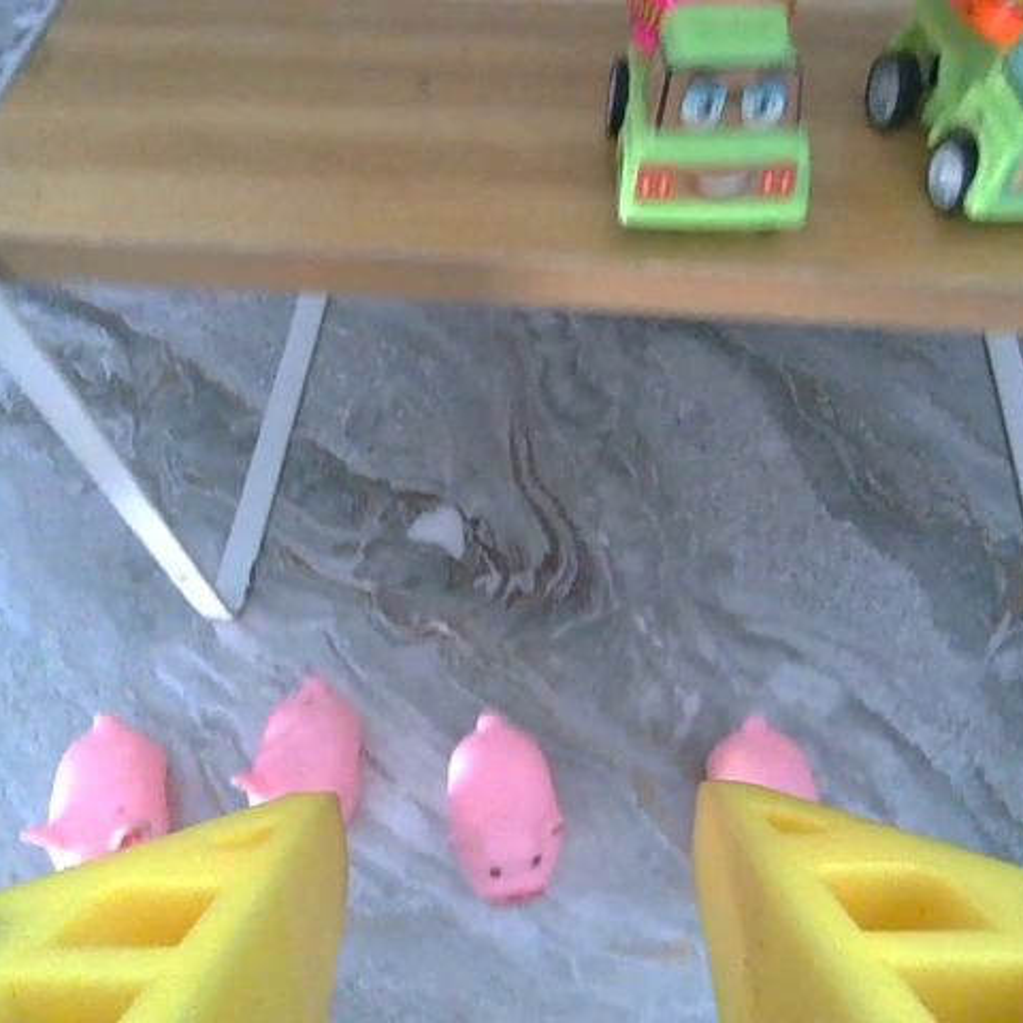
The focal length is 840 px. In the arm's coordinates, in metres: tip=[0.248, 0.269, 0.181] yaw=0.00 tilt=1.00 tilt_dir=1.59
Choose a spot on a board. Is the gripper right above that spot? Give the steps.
Board: pixel (316, 150)
Where the gripper would land: (544, 947)
Offset right in the picture ≈ -0.035 m
Offset up in the picture ≈ 0.120 m
Picture right, in the arm's axes = (cos(yaw), sin(yaw)) = (cos(0.00), sin(0.00)) = (1.000, 0.000)
Picture up, in the arm's axes = (-sin(yaw), cos(yaw)) = (0.000, 1.000)
Move = offset right × picture right + offset up × picture up = -0.035 × (1.000, 0.000) + 0.120 × (0.000, 1.000) = (-0.035, 0.120) m
Goal = tip + move = (0.248, 0.269) + (-0.035, 0.120) = (0.213, 0.389) m
Distance to move = √((-0.035)² + 0.120²) = 0.125 m
Lined up (within 0.02 m)? 0.125 ≥ 0.02, so no
